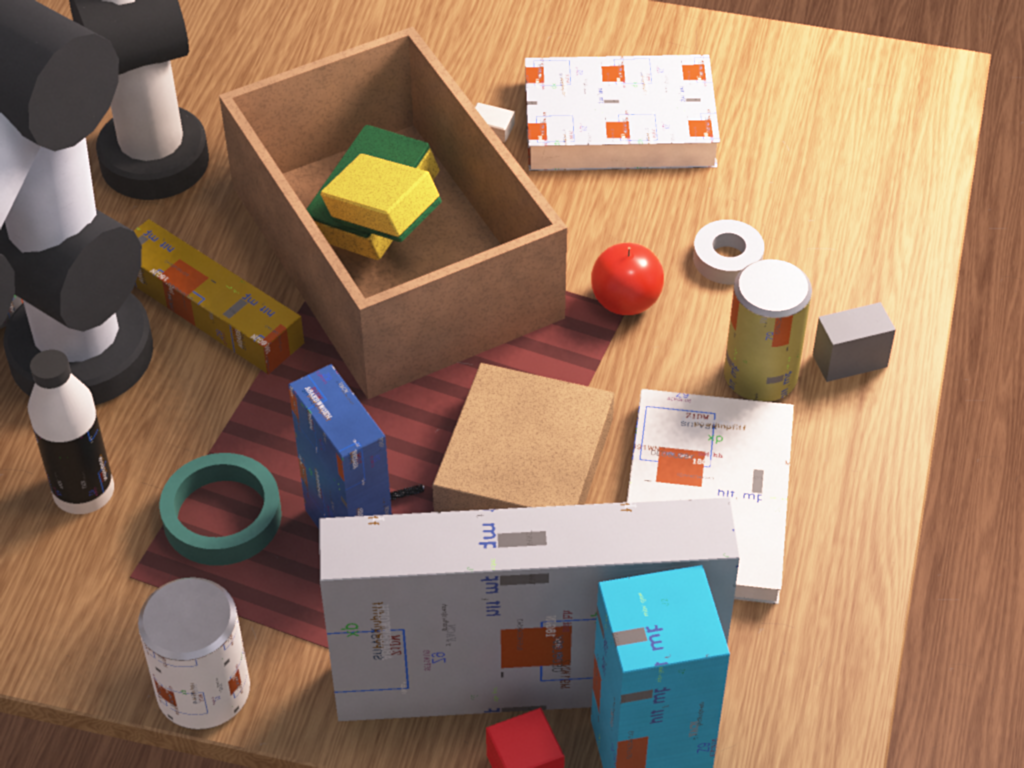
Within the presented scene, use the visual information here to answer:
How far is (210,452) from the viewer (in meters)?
1.80

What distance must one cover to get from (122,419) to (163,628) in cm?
31.9

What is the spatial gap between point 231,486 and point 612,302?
0.38m

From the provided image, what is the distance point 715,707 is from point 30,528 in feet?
2.03

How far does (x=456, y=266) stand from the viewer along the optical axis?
1.78 metres

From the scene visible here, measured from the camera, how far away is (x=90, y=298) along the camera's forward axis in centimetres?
174.7

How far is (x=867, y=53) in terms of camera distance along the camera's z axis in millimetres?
2127

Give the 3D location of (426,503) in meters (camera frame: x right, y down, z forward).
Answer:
(-0.073, 0.102, 1.765)

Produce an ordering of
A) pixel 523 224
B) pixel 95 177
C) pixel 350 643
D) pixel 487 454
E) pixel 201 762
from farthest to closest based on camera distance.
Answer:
pixel 201 762 > pixel 95 177 > pixel 523 224 > pixel 487 454 > pixel 350 643

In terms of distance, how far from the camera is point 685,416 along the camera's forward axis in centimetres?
179.8

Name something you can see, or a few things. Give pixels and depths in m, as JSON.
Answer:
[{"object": "box", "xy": [338, 450], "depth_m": 1.588}]

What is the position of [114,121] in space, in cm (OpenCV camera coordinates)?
(-37.8, -24.9, 197.0)

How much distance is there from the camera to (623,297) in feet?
6.10

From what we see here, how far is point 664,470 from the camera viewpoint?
1.76 metres

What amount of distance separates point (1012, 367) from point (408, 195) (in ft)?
4.91

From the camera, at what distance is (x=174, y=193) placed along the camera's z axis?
1993mm

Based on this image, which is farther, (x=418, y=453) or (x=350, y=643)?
(x=418, y=453)

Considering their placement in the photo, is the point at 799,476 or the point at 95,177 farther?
the point at 95,177
